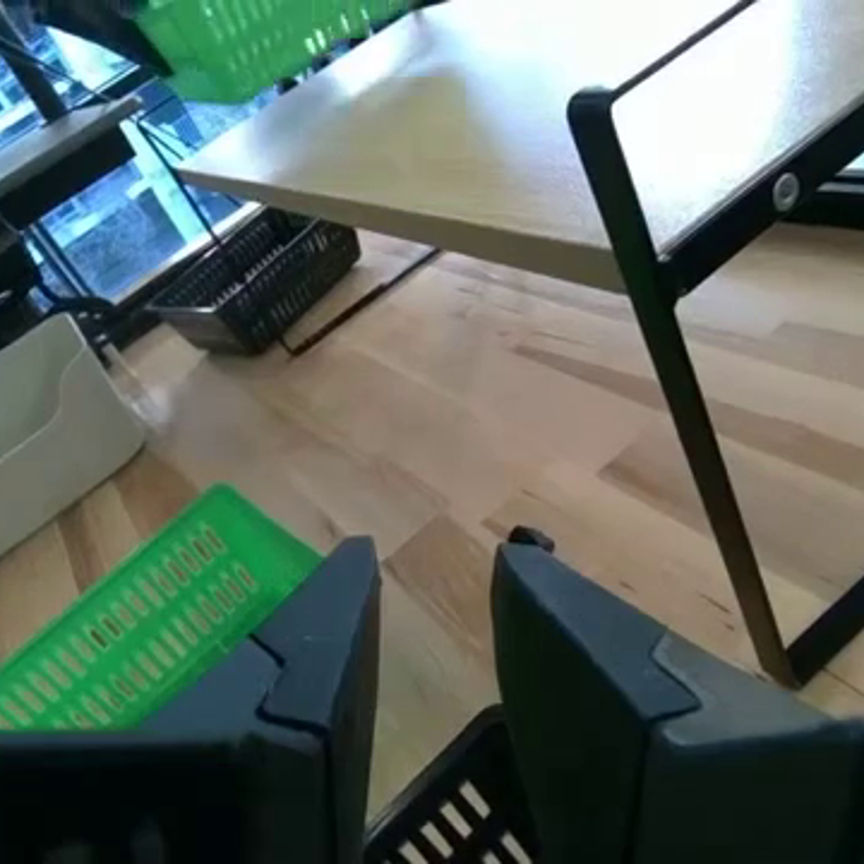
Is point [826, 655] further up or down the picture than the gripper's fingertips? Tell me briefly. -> In the picture, point [826, 655] appears further down.
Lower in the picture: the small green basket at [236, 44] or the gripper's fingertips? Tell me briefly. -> In the picture, the gripper's fingertips appear lower than the small green basket at [236, 44].
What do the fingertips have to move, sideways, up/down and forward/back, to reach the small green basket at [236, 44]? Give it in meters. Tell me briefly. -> 0.071 metres to the left, 0.100 metres up and 0.311 metres forward.
